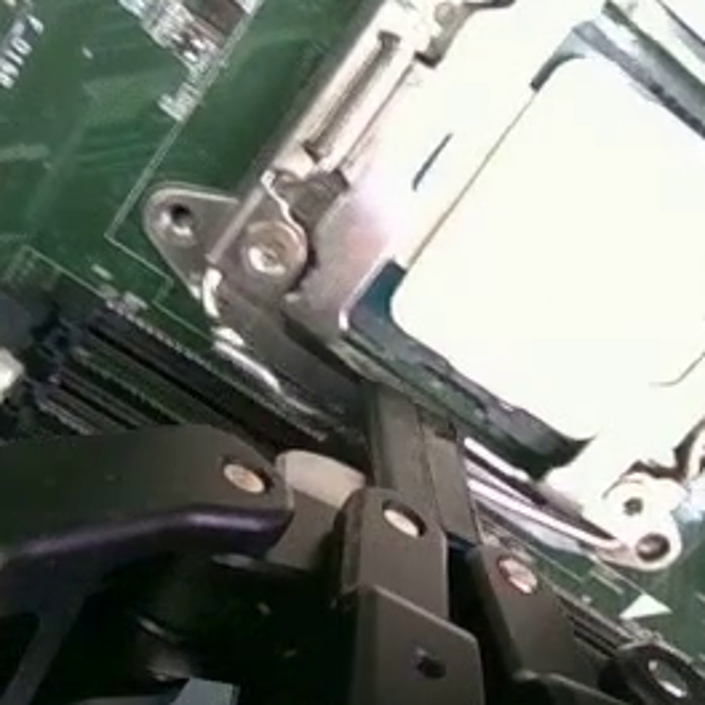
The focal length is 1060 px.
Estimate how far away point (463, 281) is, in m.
0.15
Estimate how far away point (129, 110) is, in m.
0.14
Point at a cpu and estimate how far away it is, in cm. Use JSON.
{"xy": [599, 230], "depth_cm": 14.6}
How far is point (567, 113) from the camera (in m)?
0.14
